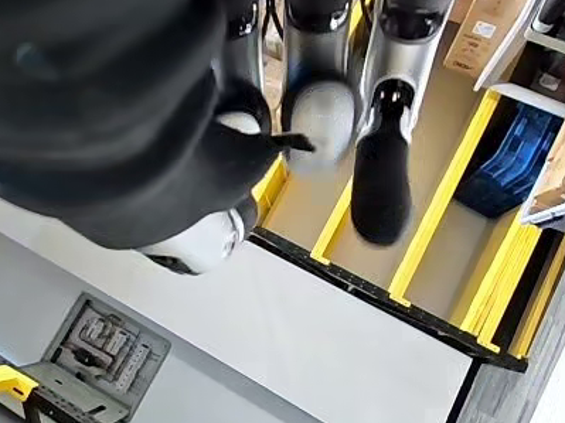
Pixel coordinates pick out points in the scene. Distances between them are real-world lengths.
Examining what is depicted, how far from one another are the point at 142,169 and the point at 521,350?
5.474 feet

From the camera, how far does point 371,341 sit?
5.894 ft

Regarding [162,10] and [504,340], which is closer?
[162,10]

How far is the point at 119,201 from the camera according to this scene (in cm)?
6.9

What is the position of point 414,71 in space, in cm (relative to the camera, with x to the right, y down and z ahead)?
(3.6, -3.8, 11.5)

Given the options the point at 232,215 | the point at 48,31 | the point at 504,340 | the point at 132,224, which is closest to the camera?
the point at 48,31

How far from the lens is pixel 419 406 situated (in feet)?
5.64

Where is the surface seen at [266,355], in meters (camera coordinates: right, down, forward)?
(-0.066, 0.619, 1.848)

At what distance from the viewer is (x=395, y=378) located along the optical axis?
1.75 m

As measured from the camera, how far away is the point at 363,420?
173.3 centimetres

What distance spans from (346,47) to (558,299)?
1.64m

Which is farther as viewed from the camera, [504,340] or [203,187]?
[504,340]

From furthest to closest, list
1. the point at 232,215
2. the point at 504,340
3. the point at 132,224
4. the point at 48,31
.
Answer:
the point at 504,340 > the point at 232,215 > the point at 132,224 > the point at 48,31

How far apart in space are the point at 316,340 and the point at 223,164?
1.83 m

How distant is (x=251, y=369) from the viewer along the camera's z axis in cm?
184.0

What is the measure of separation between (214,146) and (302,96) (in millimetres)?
37

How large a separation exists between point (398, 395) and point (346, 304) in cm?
40.2

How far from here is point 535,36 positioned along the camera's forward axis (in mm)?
1219

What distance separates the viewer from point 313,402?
5.822 feet

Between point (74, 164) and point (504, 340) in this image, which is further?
point (504, 340)

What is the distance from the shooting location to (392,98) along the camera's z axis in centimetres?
11.8

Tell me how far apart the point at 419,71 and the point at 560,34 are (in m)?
1.40

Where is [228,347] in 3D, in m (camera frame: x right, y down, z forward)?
(-0.235, 0.596, 1.887)
